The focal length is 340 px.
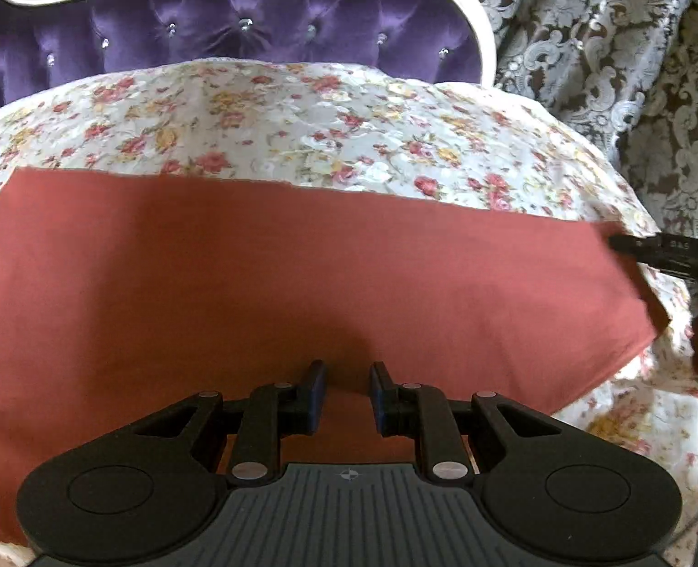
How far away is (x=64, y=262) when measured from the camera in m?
0.14

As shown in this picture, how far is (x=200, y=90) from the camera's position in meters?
0.29

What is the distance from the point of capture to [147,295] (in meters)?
0.15

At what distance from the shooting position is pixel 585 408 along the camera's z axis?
181 mm

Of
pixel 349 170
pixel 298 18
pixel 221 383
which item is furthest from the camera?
pixel 298 18

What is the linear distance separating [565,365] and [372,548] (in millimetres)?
207

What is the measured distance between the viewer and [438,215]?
0.24 meters

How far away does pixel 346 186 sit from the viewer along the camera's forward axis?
244 millimetres

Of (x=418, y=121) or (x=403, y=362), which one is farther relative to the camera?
(x=418, y=121)

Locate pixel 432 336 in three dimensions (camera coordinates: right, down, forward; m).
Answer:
(0.045, 0.029, 0.179)

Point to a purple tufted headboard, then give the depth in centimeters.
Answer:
(242, 29), 32.9 centimeters

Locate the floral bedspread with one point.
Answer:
[333,124]

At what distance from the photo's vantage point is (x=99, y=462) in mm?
50

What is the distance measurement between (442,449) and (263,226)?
16.0 cm

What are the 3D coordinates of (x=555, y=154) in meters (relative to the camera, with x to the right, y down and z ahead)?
(0.299, -0.188, 0.399)

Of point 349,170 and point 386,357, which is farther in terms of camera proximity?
point 349,170

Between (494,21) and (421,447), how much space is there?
649mm

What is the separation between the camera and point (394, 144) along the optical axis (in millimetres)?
293

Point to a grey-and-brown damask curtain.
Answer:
[616,80]

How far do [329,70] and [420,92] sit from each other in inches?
4.93

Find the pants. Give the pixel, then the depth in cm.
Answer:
(270, 280), 17.3 cm
